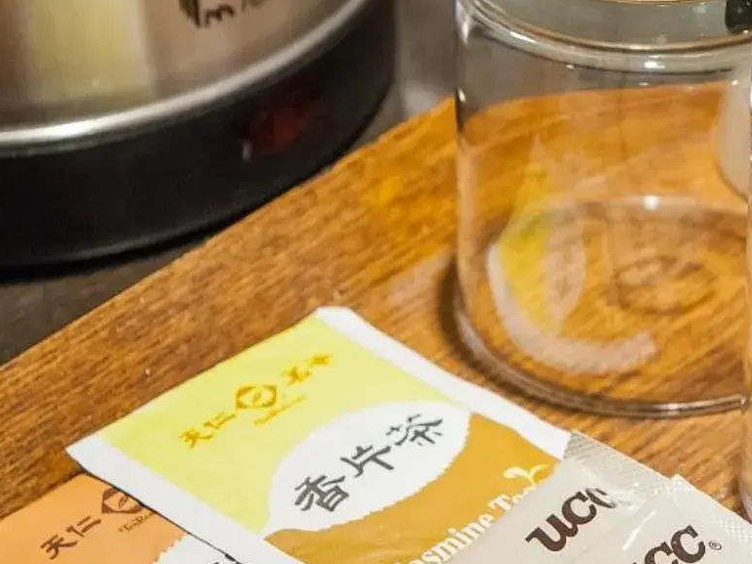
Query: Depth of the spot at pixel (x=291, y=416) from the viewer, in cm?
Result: 65.0cm
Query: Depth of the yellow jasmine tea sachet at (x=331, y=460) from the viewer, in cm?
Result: 64.0cm
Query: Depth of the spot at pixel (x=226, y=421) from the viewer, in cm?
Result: 64.8cm
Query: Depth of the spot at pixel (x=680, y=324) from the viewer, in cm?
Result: 69.1cm
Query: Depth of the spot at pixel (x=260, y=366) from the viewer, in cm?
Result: 66.2cm
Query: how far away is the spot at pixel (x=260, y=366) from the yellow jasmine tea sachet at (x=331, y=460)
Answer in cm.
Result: 3.1cm
